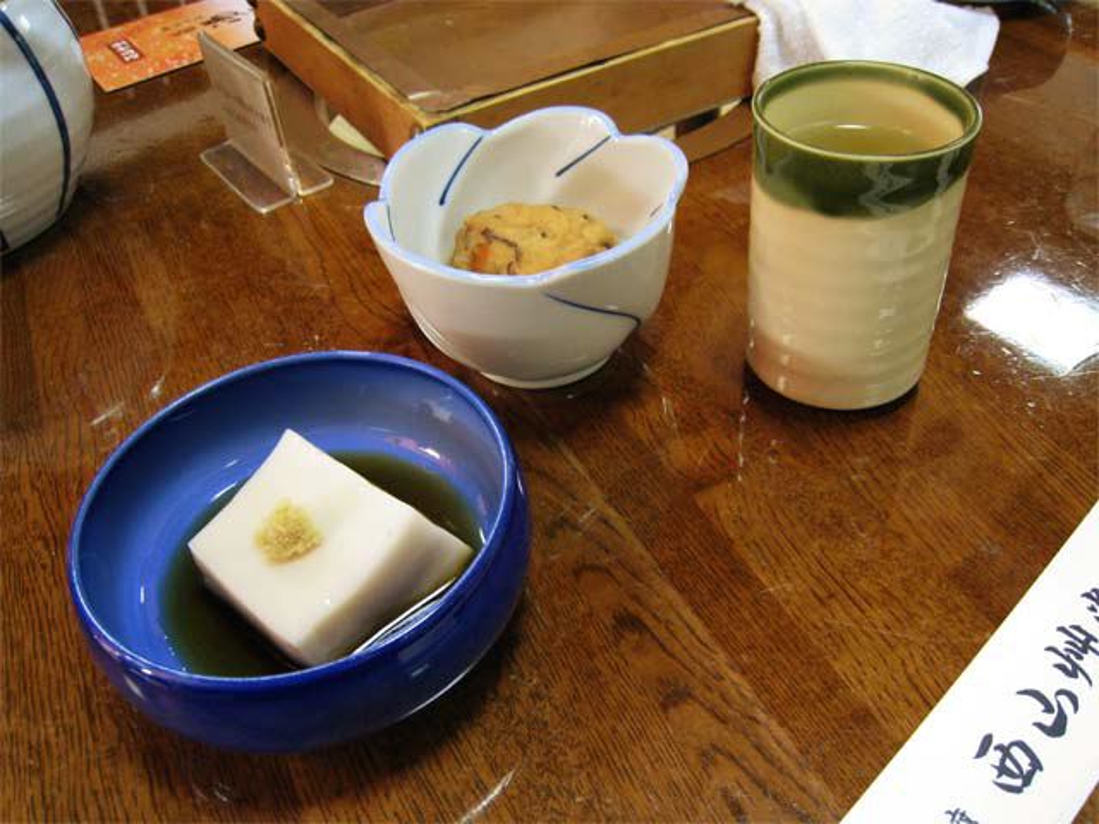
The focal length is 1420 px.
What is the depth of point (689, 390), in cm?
46.9
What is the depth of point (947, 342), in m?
0.476
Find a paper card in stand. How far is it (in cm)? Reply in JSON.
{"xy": [253, 136], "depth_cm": 58.7}
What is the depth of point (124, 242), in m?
0.566
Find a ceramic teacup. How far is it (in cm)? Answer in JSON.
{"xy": [854, 227], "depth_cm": 40.2}
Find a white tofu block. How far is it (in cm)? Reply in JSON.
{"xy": [340, 560], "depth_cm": 37.8}
